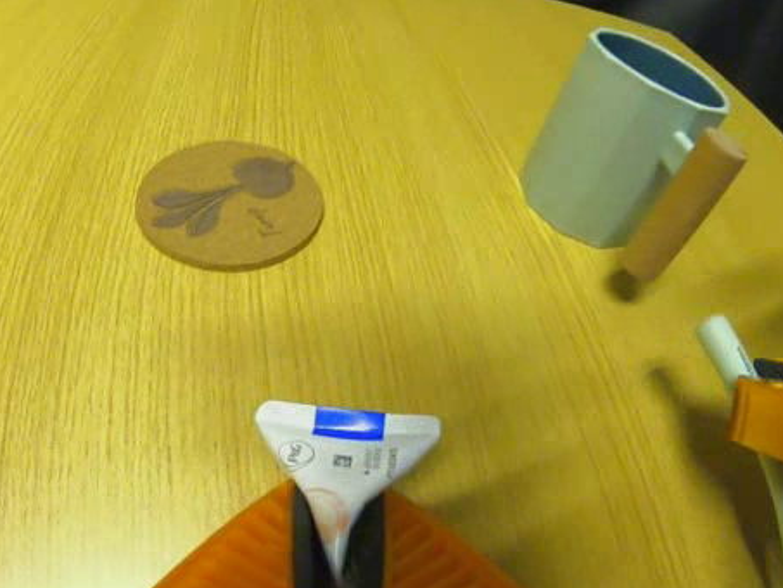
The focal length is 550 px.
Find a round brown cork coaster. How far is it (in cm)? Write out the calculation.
Position in the image: (232, 194)
Edges: (135, 205), (322, 205)
Apparent size = 322 - 135 = 187 px
Actual size ~ 8.0 cm
Depth = focal length * actual size / apparent size = 550 * 8.0 / 187 = 23.5 cm
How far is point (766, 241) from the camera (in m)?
0.303
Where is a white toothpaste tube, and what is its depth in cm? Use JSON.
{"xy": [346, 448], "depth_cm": 13.7}
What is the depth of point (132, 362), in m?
0.175
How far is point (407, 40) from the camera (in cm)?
38.9
